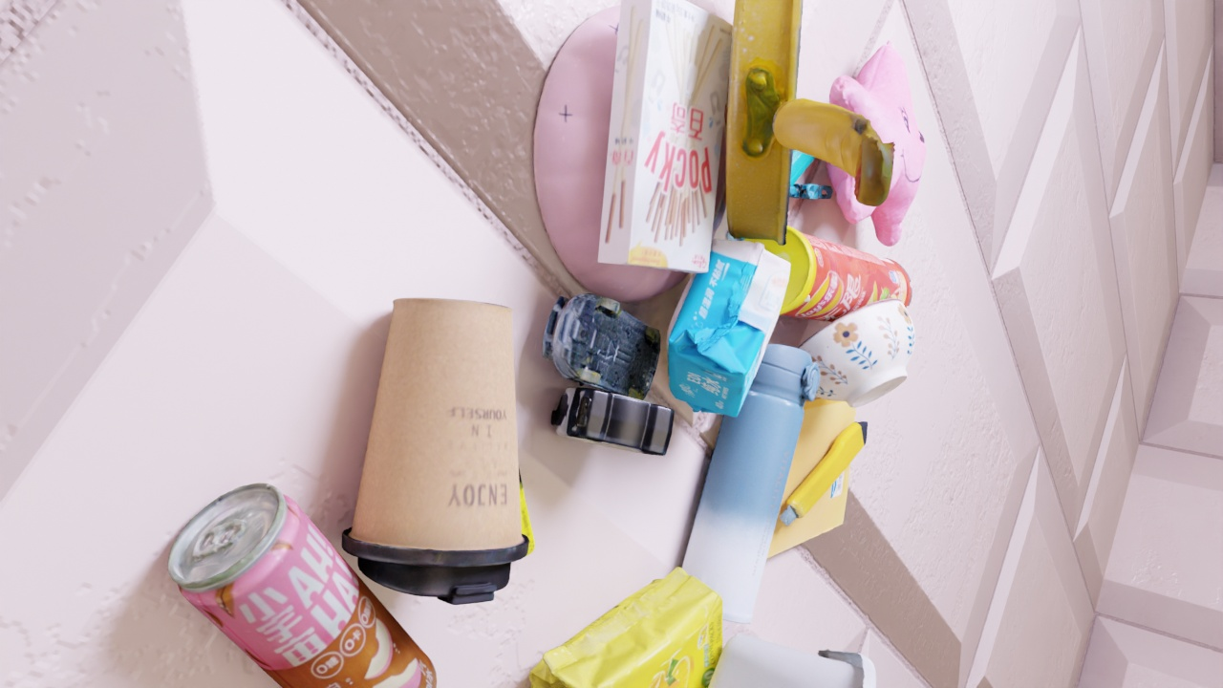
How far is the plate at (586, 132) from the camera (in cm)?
57.5
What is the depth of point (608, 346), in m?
0.550
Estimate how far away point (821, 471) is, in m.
0.835
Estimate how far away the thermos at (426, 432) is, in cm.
44.4
